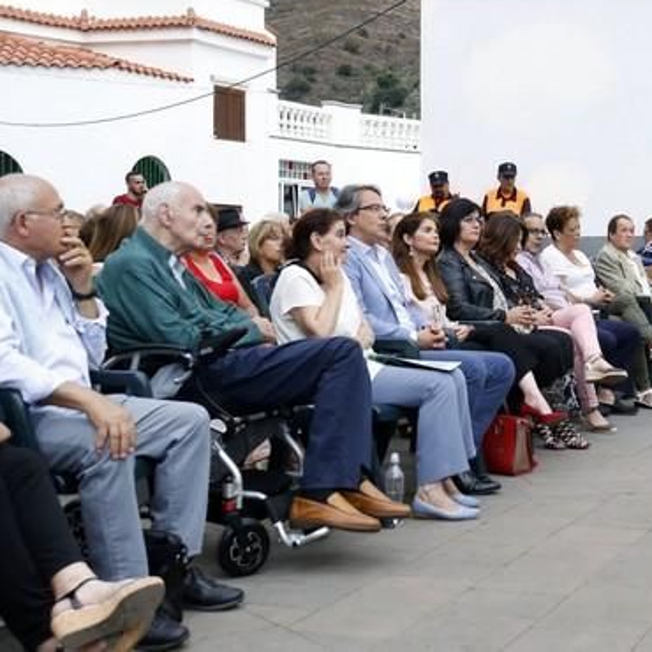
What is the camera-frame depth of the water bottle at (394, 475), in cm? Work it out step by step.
Opposite edges: (393, 450), (395, 500)
Actual size across the line of sight ≈ 21.2 cm
Apparent size = √((395 − 393)² + (500 − 450)²) = 50 px
Focal length ≈ 1370 px
Depth = focal length × actual size / apparent size = 1370 × 21.2 / 50 = 580.9 cm
